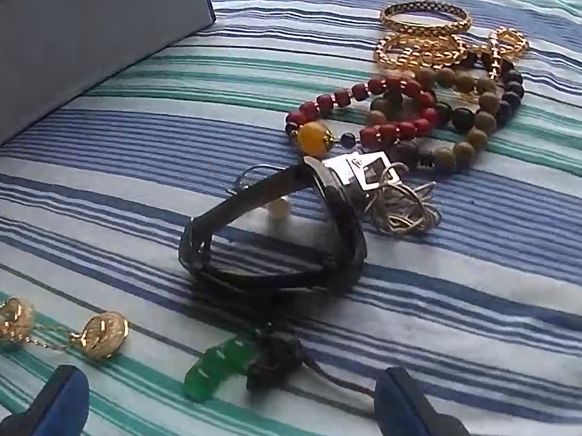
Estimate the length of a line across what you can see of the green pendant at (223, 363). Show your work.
Real size ≈ 3.1 cm
Endpoints: (184, 391), (253, 342)
Size in pixels = √((253 - 184)² + (391 - 342)²) = 85 px
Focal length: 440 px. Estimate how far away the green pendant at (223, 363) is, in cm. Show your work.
Depth = focal length · real size / size in pixels = 440 · 3.1 / 85 = 16.0 cm
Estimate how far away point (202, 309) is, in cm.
16.8
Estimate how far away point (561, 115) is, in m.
0.18
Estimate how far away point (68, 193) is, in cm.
22.7
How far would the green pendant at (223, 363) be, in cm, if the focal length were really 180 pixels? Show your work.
Depth = focal length · real size / size in pixels = 180 · 3.1 / 85 = 6.6 cm
